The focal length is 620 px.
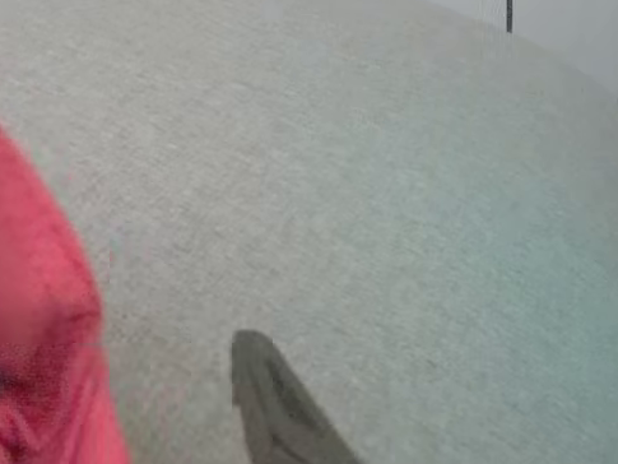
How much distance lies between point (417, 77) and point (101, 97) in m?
0.17

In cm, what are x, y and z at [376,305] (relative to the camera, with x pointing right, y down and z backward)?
(1.9, 2.2, -19.4)

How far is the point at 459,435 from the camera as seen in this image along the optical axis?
0.17 meters

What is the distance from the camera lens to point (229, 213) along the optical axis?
202mm

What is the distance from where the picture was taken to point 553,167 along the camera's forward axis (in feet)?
1.00

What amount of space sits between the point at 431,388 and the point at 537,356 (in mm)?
43

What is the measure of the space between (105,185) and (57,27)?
0.11m

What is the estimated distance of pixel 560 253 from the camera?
25.6 cm

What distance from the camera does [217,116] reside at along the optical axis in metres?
0.24

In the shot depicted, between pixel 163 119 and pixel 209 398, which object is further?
pixel 163 119

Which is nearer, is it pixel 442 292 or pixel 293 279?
pixel 293 279

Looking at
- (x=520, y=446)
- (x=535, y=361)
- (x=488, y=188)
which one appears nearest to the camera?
(x=520, y=446)

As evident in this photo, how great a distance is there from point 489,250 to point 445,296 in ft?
0.12

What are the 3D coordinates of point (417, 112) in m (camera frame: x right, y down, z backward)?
(0.044, -0.051, -0.303)

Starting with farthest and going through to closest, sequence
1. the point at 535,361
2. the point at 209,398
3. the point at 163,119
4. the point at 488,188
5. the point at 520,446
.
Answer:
1. the point at 488,188
2. the point at 163,119
3. the point at 535,361
4. the point at 520,446
5. the point at 209,398

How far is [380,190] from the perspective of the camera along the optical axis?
0.24m

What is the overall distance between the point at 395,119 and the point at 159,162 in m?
0.12

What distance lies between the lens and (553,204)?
0.922 feet

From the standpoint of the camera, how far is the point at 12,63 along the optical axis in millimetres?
223

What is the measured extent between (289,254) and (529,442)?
80mm

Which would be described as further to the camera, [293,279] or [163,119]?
[163,119]

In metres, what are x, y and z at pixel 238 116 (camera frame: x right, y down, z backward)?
(-0.027, -0.044, -0.248)

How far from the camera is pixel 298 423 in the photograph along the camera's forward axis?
85mm
